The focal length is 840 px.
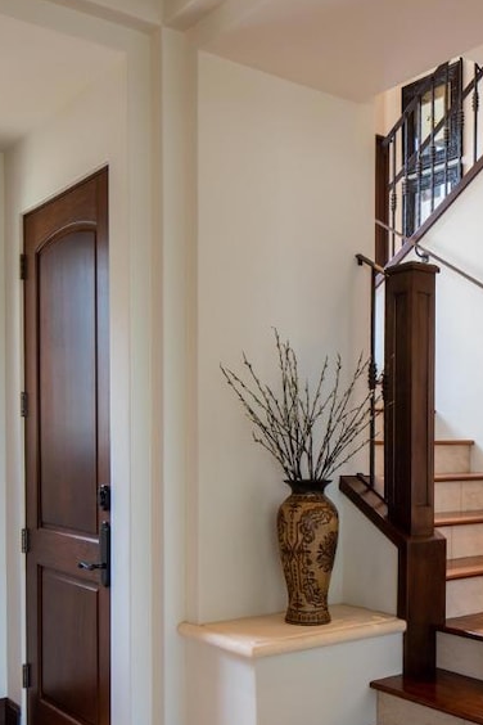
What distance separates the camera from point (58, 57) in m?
3.12

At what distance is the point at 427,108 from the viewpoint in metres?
6.25

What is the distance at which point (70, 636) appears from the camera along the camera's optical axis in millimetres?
3383

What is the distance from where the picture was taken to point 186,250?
3.02m

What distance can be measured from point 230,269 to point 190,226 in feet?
0.65

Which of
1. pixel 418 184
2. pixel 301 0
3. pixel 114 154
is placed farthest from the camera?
pixel 418 184

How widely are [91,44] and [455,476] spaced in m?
2.50

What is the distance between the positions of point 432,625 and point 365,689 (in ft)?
1.17

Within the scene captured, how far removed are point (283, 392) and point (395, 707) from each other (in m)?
1.18

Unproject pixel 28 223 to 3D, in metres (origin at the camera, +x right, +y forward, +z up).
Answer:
(-0.95, 3.91, 0.62)

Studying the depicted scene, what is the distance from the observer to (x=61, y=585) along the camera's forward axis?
137 inches

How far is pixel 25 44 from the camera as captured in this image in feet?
9.93

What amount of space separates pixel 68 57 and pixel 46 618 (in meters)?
2.24

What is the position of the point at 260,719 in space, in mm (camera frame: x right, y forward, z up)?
(57, 2560, -1128)

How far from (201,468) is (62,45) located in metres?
1.52

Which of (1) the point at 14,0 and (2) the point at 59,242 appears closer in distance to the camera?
(1) the point at 14,0

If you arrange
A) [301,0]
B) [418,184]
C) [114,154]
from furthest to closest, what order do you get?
1. [418,184]
2. [114,154]
3. [301,0]

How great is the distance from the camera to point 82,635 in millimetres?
3277

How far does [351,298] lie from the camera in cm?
333

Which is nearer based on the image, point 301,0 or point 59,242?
point 301,0

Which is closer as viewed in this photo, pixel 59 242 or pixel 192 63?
pixel 192 63

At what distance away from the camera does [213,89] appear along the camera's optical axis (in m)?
3.04

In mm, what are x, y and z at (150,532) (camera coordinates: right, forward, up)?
(-322, 2968, -608)
